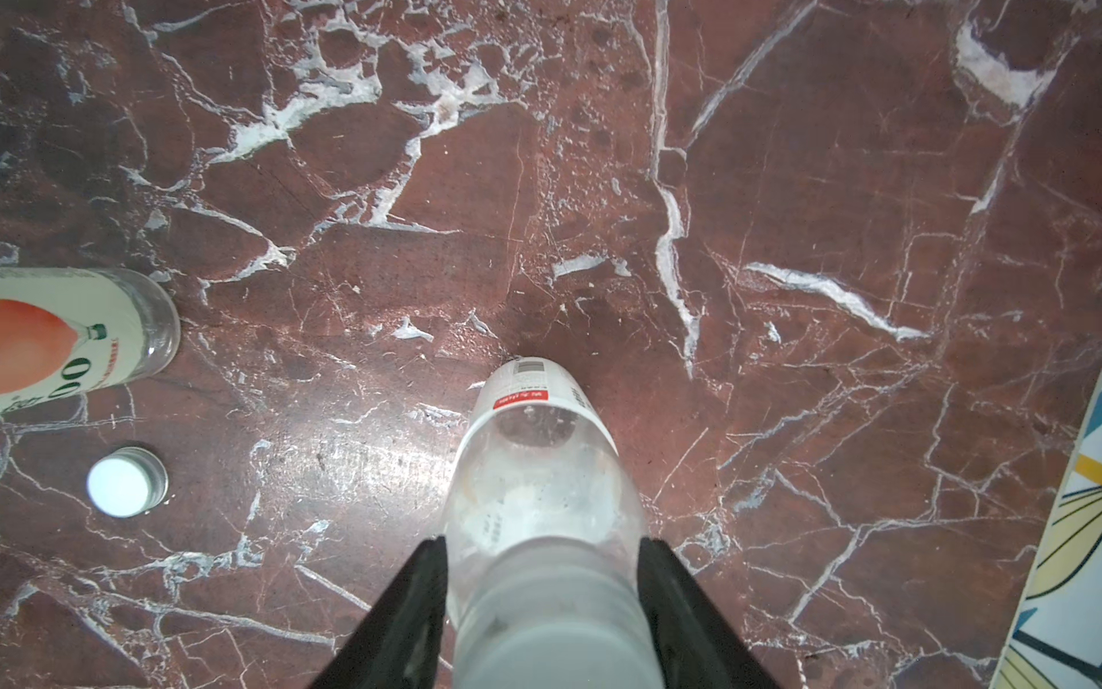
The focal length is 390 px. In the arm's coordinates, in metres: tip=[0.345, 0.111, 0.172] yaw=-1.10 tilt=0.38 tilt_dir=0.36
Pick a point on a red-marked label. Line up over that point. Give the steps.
Red-marked label: at (526, 395)
Spot straight below the gripper: (543, 559)
Gap right in the picture ≈ -0.005 m
Gap up in the picture ≈ 0.022 m
Picture right, in the arm's axes = (cos(yaw), sin(yaw)) = (cos(-1.10), sin(-1.10)) = (0.454, -0.891)
Picture up, in the arm's axes = (-sin(yaw), cos(yaw)) = (0.891, 0.454)
Move = gap right × picture right + gap up × picture up = -0.005 × (0.454, -0.891) + 0.022 × (0.891, 0.454) = (0.017, 0.014) m
Goal = tip + move = (0.345, 0.111) + (0.017, 0.014) = (0.362, 0.125) m
Length of the move = √(0.017² + 0.014²) = 0.022 m
Lined up already (within 0.02 m)? 0.022 ≥ 0.02, so no
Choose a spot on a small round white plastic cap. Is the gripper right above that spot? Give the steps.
Small round white plastic cap: at (120, 486)
Spot straight below the gripper: (543, 559)
Gap right in the picture ≈ -0.263 m
Gap up in the picture ≈ -0.052 m, ignoring height (the point only appears above the landing spot because of the viewpoint)
Picture right, in the arm's axes = (cos(yaw), sin(yaw)) = (cos(-1.10), sin(-1.10)) = (0.454, -0.891)
Picture up, in the arm's axes = (-sin(yaw), cos(yaw)) = (0.891, 0.454)
Move = gap right × picture right + gap up × picture up = -0.263 × (0.454, -0.891) + (-0.052) × (0.891, 0.454) = (-0.166, 0.211) m
Goal = tip + move = (0.345, 0.111) + (-0.166, 0.211) = (0.179, 0.322) m
Length of the move = √((-0.166)² + 0.211²) = 0.268 m
Lined up (within 0.02 m)? 0.268 ≥ 0.02, so no
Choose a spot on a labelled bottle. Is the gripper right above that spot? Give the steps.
Labelled bottle: at (89, 326)
Spot straight below the gripper: (543, 559)
Gap right in the picture ≈ -0.225 m
Gap up in the picture ≈ 0.046 m
Picture right, in the arm's axes = (cos(yaw), sin(yaw)) = (cos(-1.10), sin(-1.10)) = (0.454, -0.891)
Picture up, in the arm's axes = (-sin(yaw), cos(yaw)) = (0.891, 0.454)
Move = gap right × picture right + gap up × picture up = -0.225 × (0.454, -0.891) + 0.046 × (0.891, 0.454) = (-0.061, 0.221) m
Goal = tip + move = (0.345, 0.111) + (-0.061, 0.221) = (0.284, 0.332) m
Length of the move = √((-0.061)² + 0.221²) = 0.229 m
Lined up (within 0.02 m)? 0.229 ≥ 0.02, so no
